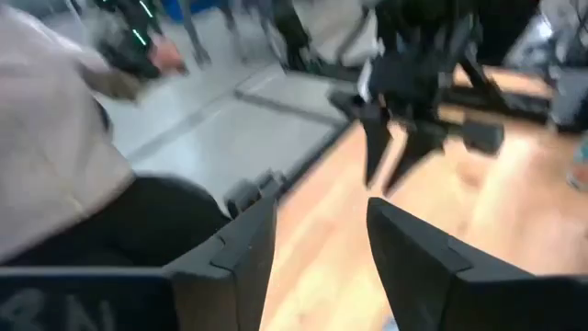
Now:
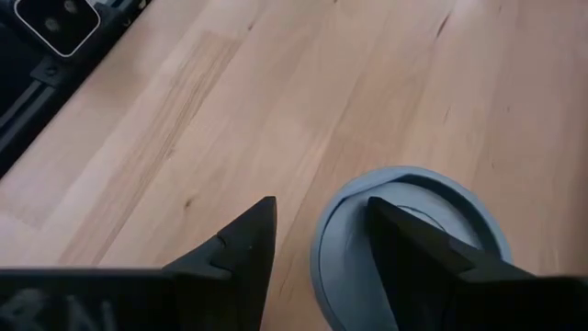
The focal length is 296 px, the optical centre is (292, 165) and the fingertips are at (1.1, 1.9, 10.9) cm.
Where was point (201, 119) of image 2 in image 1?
[312, 270]
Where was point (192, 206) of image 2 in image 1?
[304, 319]
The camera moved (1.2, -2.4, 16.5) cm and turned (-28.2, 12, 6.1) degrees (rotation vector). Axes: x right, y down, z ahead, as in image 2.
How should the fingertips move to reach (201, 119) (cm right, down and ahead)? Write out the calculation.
In image 1: (312, 270)
Lens distortion: small
With the camera's turn undone = (312, 270) rotated by (28.2, -12, -6.1) degrees = (252, 121)
Parallax in x = 252 − 201 = 51 px
Pixels from centre = 252 − 292 = -40 px
Depth = (focal length × move right − pixels from centre × move ahead) ÷ parallax = (296 × 1.2 − (-40) × 16.5) ÷ 51 = (355.2 − (-660)) ÷ 51 = 1015.2 ÷ 51 = 19.9 cm
Right of the camera = (x − centre x) × depth ÷ focal length = (201 − 292) × 19.9 ÷ 296 = -6.1 cm
Down from the camera = (y − centre y) × depth ÷ focal length = (119 − 165) × 19.9 ÷ 296 = -3.1 cm
Offset = (right, down, depth) − fingertips = (-6.1, -3.1, 19.9) − (1.1, 1.9, 10.9) = (-7.2, -5.0, 9.0) cm
Between the fingers? no
